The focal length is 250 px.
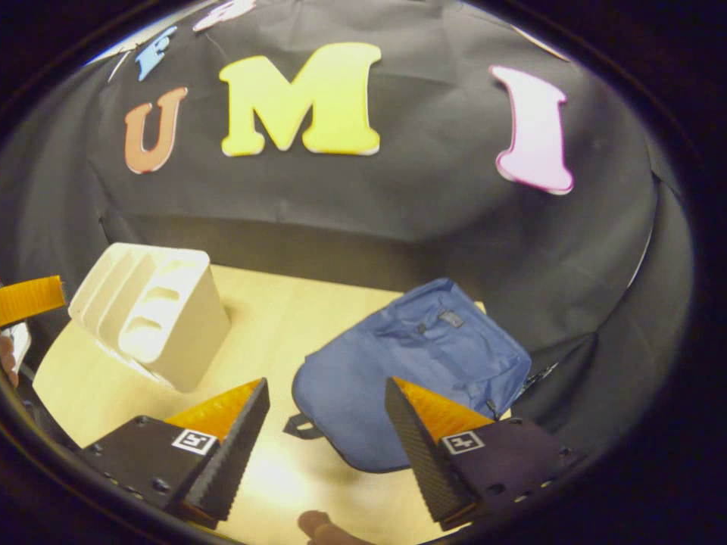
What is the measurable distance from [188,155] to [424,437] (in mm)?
699

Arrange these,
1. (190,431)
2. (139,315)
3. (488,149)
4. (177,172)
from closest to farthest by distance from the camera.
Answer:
(190,431)
(139,315)
(488,149)
(177,172)

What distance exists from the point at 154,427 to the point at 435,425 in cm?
11.3

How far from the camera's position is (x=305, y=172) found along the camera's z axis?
1.411ft

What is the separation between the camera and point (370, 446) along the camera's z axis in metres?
0.252

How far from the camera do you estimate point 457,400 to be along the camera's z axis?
0.297 m

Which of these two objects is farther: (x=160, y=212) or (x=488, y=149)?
(x=160, y=212)

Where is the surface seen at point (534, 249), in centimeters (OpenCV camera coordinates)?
(34.8, -6.2, 41.6)

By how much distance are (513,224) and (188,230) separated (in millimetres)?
752

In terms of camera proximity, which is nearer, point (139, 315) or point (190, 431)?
point (190, 431)

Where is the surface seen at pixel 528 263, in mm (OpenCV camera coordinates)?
(346, -30, 438)

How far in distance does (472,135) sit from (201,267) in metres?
0.505

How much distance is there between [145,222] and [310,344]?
675 mm

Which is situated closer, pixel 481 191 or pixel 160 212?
pixel 481 191

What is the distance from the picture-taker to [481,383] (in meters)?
0.316

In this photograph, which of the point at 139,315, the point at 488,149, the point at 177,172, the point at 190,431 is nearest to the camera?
the point at 190,431

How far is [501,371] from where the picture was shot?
0.331 metres

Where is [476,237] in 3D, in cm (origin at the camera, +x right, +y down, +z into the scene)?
(21.4, -7.8, 43.2)

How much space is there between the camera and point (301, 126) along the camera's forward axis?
1.273 feet

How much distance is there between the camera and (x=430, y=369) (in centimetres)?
34.8

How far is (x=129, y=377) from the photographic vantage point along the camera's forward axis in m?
0.279

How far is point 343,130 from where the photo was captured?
15.19 inches

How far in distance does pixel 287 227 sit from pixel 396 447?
0.483 m
